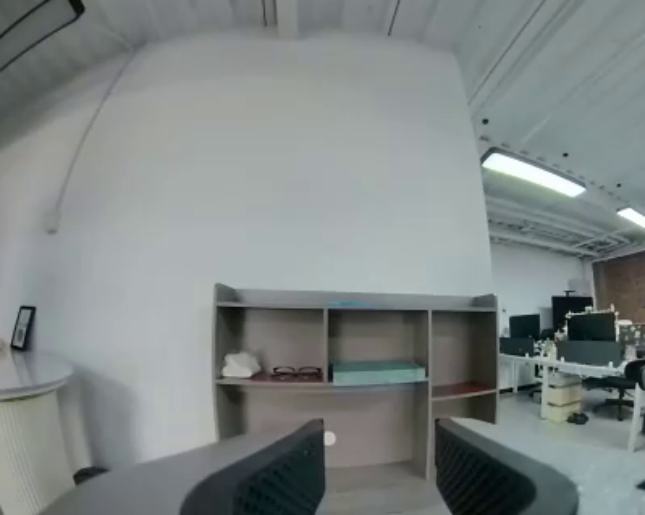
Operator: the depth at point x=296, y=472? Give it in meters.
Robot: 0.070 m.
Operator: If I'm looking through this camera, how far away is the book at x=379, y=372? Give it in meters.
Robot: 0.569 m.
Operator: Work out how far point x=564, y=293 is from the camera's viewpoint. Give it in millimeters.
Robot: 3124 mm.
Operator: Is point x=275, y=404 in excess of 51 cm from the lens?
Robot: Yep.
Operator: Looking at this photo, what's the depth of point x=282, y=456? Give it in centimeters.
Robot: 6.6 cm.
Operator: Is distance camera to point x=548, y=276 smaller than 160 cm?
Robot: Nope.
